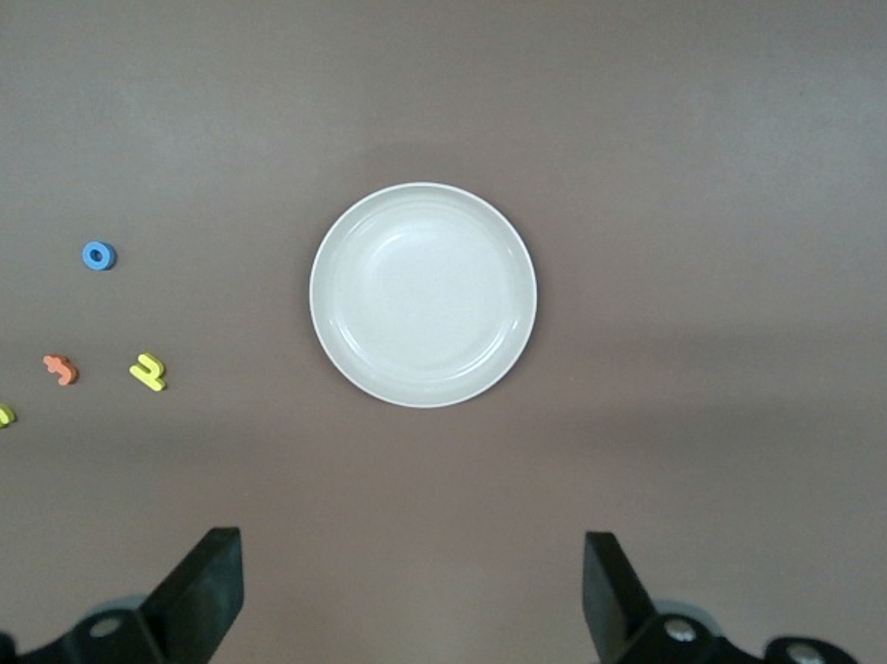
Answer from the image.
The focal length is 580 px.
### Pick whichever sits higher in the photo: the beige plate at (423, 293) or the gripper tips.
The beige plate at (423, 293)

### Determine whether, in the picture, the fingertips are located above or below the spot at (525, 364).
Below

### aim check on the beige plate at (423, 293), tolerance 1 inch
No

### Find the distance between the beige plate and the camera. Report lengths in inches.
Approximately 20.8 inches

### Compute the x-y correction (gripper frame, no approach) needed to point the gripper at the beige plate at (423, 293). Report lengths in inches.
Left 0.6 inches, up 2.1 inches

